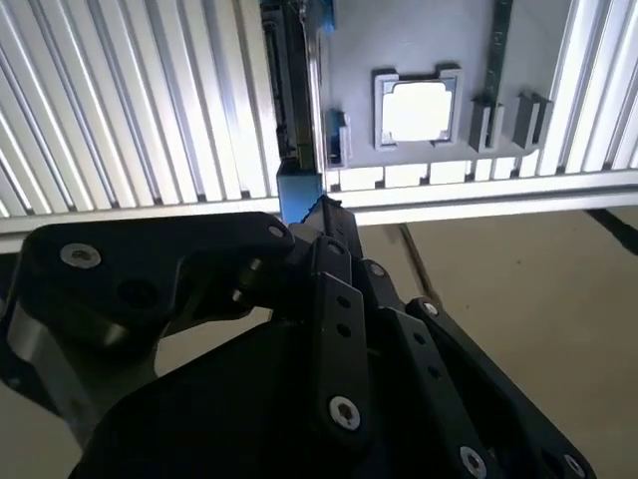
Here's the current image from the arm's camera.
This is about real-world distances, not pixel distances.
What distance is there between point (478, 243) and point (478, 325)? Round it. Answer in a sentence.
A string stretched from point (478, 243) to point (478, 325) would measure 0.4 m.
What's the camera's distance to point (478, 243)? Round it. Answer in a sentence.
Relative to the camera, point (478, 243) sits at a depth of 1.3 m.
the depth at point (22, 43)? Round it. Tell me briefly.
The distance between the lens and point (22, 43) is 0.3 m.
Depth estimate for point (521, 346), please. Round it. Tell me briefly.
The range from the camera to point (521, 346) is 1.5 m.
